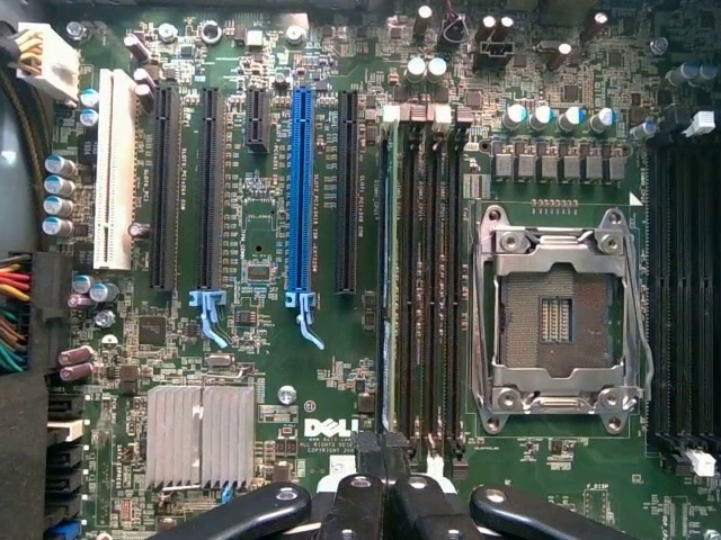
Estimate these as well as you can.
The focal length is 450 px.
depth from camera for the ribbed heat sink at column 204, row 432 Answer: approx. 7.5 inches
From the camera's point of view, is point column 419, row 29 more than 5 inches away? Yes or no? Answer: yes
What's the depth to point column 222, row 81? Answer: approx. 8.0 inches
